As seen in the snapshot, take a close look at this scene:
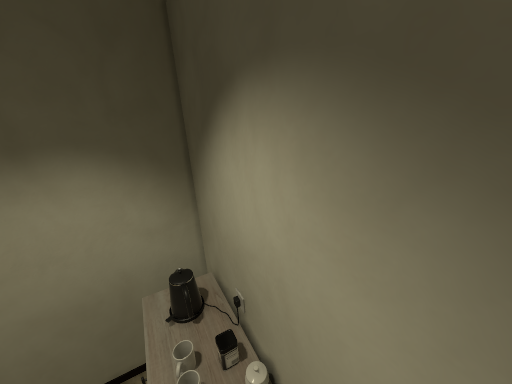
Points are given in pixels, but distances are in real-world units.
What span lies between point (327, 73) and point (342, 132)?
96 millimetres

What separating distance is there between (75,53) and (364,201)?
4.568 ft

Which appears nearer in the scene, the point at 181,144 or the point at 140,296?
the point at 181,144

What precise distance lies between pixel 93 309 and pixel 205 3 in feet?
5.63

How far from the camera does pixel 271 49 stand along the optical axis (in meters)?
0.45

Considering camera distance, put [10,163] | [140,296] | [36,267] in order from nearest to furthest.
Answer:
[10,163], [36,267], [140,296]

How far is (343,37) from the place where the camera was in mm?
307

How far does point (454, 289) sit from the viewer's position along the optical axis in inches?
9.87

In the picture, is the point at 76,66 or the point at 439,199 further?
the point at 76,66

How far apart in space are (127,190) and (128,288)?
66.4 cm

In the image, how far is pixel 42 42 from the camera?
96.7 centimetres

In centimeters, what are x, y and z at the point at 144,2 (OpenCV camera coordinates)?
(-55.7, -94.7, 109.6)

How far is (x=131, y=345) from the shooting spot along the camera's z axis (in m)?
1.55

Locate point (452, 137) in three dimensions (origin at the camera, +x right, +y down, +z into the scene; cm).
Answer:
(20.1, -5.6, 22.5)

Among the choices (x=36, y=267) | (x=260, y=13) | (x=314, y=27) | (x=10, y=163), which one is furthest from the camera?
(x=36, y=267)

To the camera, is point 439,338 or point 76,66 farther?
point 76,66

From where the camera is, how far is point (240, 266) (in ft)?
3.07

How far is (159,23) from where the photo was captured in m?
1.15

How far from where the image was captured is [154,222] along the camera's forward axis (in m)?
1.40

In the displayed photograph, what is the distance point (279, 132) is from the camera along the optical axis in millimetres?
488

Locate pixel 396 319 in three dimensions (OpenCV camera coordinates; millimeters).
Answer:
(208, 189, 325)

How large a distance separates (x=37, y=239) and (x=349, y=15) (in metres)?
1.59

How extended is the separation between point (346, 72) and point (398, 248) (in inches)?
10.12
